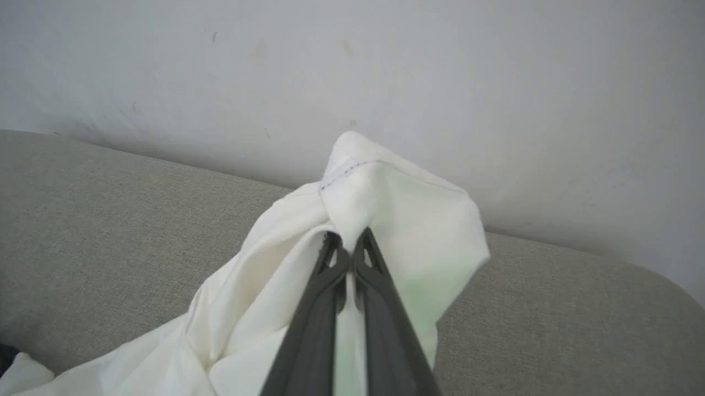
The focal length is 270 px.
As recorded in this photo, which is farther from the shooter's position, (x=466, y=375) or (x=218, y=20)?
(x=218, y=20)

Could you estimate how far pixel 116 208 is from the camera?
30.9cm

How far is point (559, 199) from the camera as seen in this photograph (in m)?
0.34

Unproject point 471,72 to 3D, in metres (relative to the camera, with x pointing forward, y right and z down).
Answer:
(0.243, 0.109, -0.112)

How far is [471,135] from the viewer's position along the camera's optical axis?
0.976 ft

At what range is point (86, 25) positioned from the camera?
1.013 feet

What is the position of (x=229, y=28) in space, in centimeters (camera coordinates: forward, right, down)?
(27.0, -12.1, -17.0)

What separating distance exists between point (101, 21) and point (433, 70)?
1.241ft

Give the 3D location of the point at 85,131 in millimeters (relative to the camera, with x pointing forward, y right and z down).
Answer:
(515, -517, -129)

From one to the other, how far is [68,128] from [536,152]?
807mm

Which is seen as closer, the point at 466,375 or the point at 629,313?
the point at 466,375

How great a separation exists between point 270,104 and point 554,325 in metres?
0.39

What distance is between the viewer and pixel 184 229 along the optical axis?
294 millimetres

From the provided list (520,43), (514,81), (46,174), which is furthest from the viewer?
(46,174)

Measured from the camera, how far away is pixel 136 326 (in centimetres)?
22.8

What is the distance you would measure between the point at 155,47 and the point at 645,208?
2.029 ft

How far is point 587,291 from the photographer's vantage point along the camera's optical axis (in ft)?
0.91

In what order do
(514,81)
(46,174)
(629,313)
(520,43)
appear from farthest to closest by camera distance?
(46,174) → (629,313) → (514,81) → (520,43)

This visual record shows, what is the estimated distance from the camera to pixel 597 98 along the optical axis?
0.755ft

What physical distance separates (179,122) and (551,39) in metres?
0.47

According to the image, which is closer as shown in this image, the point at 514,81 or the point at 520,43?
the point at 520,43

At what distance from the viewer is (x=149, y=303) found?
240mm

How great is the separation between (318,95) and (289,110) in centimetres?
5.0
